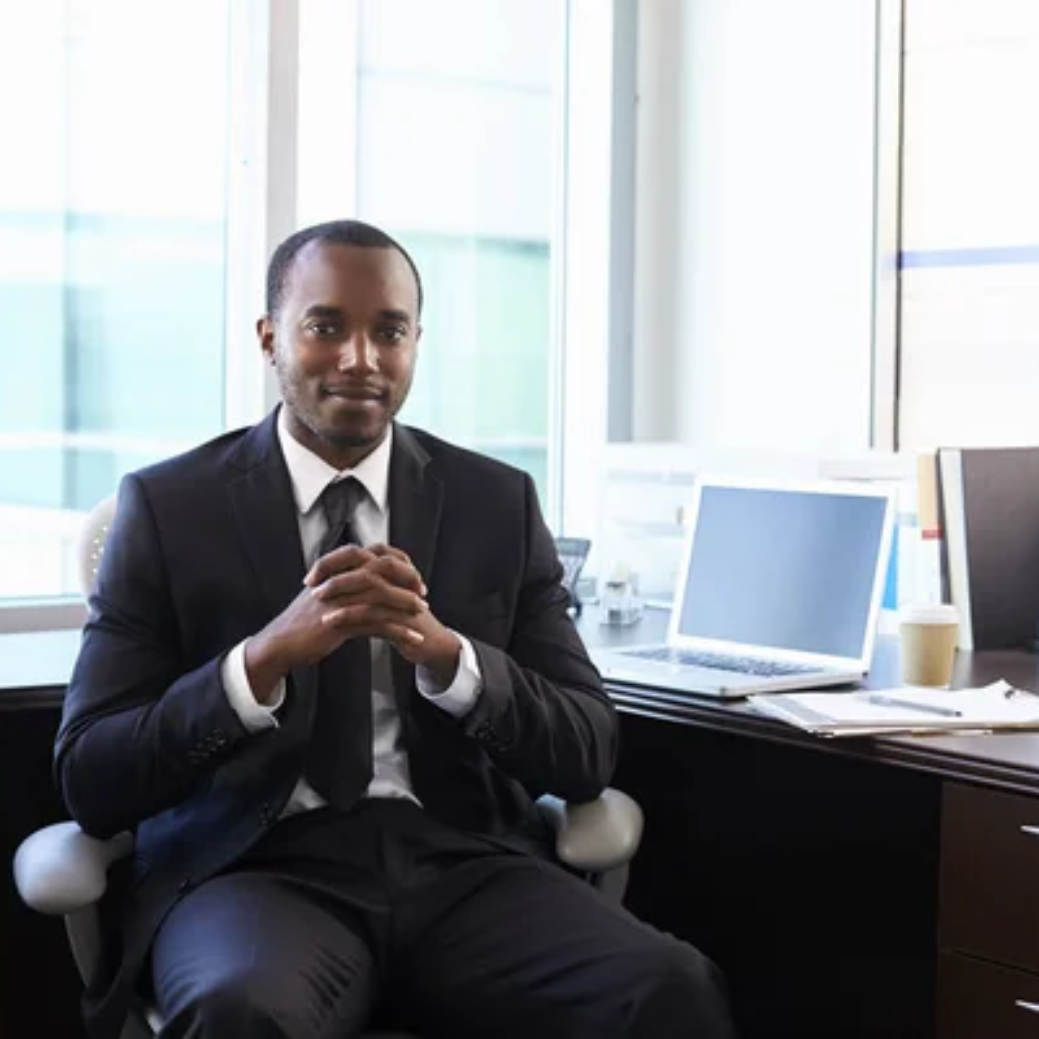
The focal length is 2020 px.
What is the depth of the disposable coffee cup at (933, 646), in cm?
265.0
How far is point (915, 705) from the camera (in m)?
2.46
